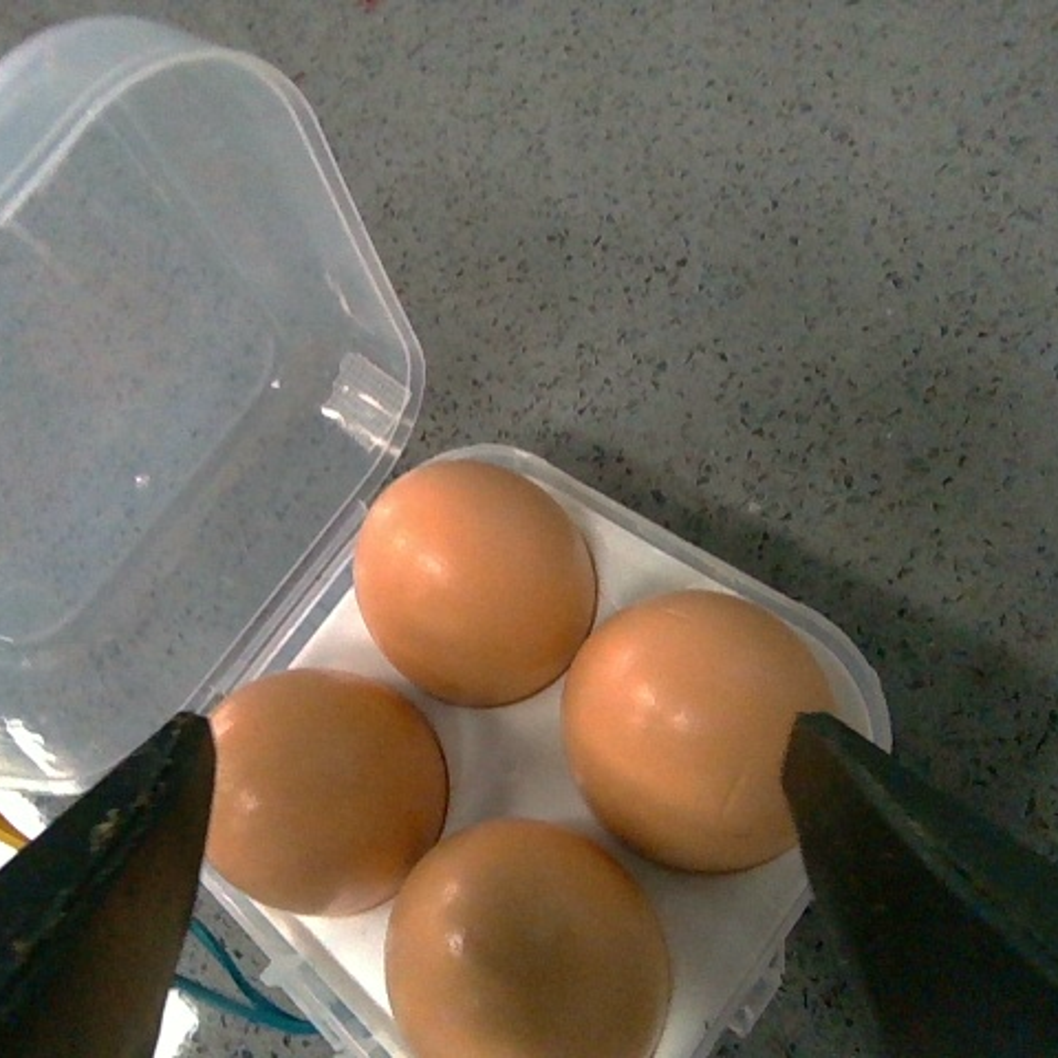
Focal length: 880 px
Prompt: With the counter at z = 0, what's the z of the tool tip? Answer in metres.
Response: 0.086 m

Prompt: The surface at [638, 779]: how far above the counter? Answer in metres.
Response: 0.054 m

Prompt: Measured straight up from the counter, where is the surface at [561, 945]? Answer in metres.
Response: 0.055 m

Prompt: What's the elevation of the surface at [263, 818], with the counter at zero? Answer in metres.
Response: 0.058 m

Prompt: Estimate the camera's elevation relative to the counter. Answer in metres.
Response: 0.183 m

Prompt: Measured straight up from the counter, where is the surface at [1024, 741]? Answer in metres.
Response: 0.000 m

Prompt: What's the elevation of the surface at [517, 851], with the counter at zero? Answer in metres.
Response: 0.052 m

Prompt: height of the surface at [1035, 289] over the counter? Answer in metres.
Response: 0.000 m

